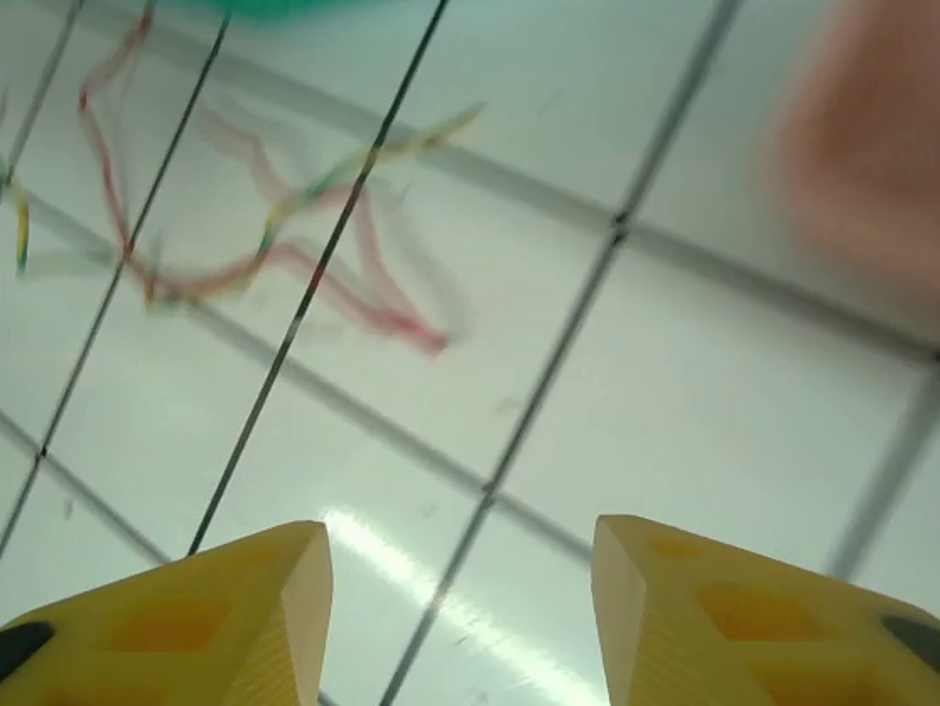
If the gripper stays put, must the pink basket near (883, 127) move to the right to align with it? (Y/N)
N
Considering only vertical motion in the image, which direction moves the gripper away from the pink basket near (883, 127)?
down
